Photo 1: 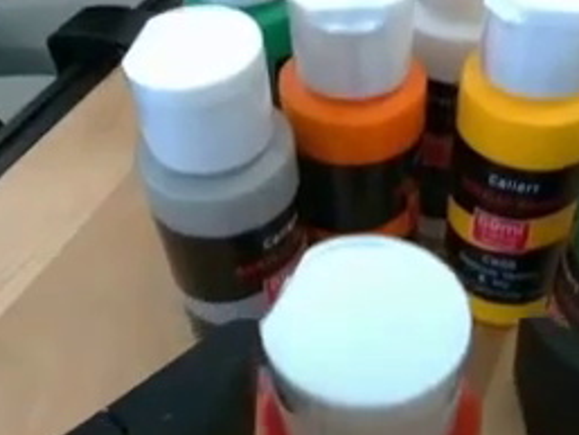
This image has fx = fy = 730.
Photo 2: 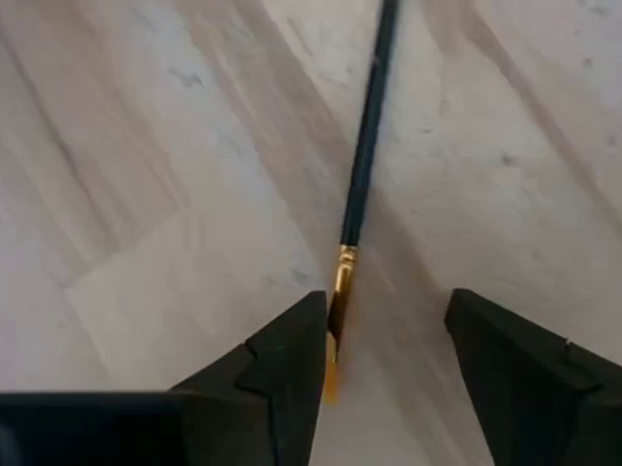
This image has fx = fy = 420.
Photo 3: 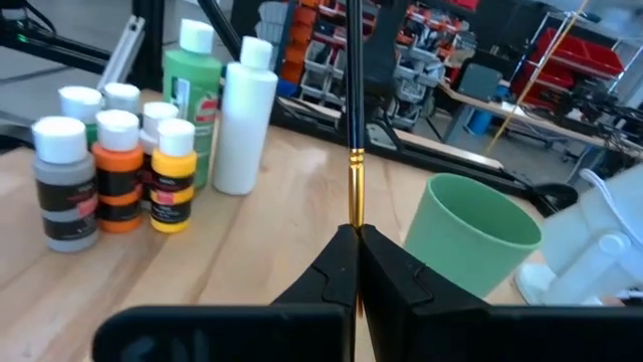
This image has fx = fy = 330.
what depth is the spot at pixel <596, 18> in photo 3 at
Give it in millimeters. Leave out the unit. 3808
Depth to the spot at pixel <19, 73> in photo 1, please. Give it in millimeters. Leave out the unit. 573
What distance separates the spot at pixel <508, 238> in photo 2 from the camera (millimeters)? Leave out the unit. 80
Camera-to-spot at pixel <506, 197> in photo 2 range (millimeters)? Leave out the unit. 80
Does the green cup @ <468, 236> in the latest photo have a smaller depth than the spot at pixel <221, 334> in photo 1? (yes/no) no
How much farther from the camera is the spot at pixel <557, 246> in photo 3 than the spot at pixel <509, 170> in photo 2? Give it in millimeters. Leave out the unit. 256
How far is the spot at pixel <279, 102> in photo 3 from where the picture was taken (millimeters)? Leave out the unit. 559
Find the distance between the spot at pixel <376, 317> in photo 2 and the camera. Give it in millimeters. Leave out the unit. 83
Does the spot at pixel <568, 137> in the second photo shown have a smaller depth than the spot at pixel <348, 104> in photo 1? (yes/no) yes
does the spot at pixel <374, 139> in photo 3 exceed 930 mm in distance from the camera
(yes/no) no
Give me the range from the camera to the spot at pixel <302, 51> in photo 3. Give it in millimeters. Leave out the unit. 2239
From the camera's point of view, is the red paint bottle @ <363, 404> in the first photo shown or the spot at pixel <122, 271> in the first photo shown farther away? spot at pixel <122, 271> in the first photo shown
